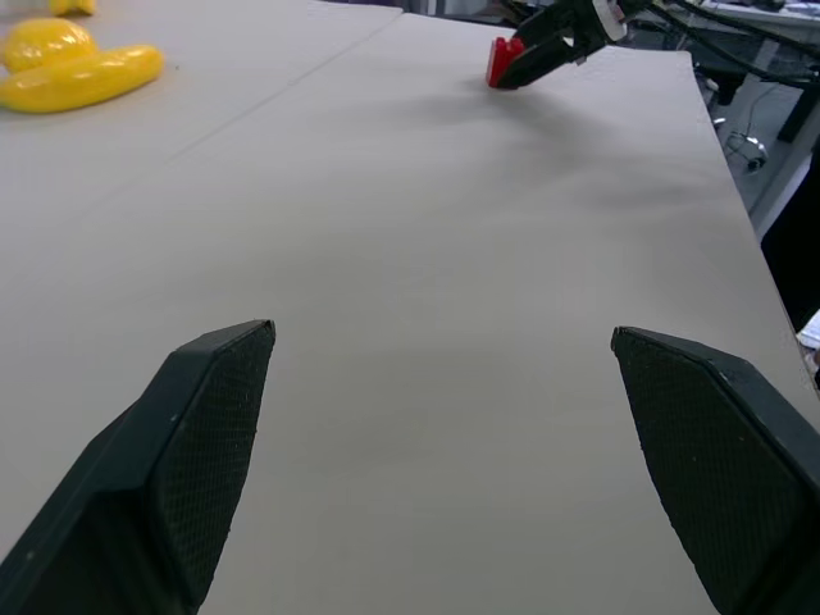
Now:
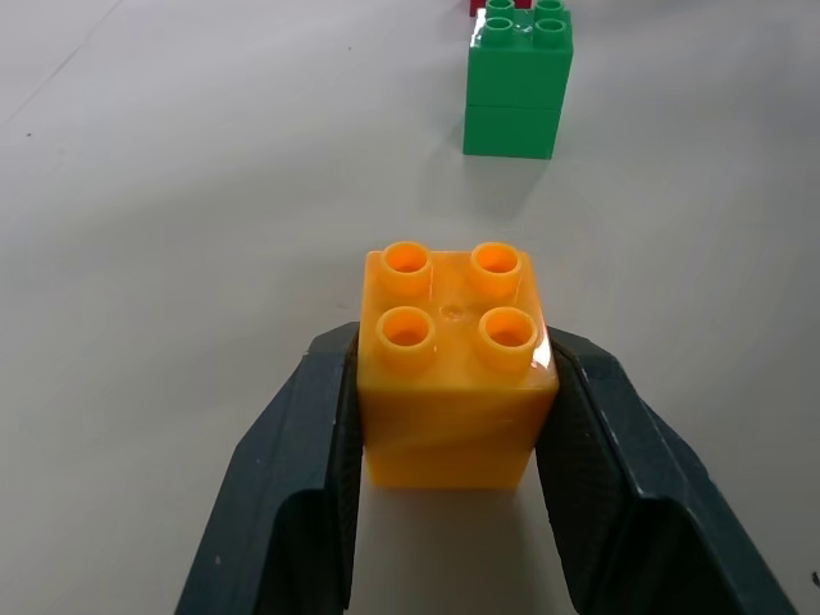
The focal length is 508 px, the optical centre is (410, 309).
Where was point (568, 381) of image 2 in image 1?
on the gripper
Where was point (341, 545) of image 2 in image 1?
on the gripper
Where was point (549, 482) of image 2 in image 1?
on the gripper
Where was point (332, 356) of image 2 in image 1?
on the gripper
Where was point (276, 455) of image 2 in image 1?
on the gripper
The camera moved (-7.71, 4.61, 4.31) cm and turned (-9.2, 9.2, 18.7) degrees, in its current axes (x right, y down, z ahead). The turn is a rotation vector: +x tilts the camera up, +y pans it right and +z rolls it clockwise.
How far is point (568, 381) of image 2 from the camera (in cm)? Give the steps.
In image 1: it moves with the camera, so can't triangulate
Estimated depth: about 7.6 cm
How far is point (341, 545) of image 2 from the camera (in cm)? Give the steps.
In image 1: it moves with the camera, so can't triangulate
Estimated depth: about 6.6 cm
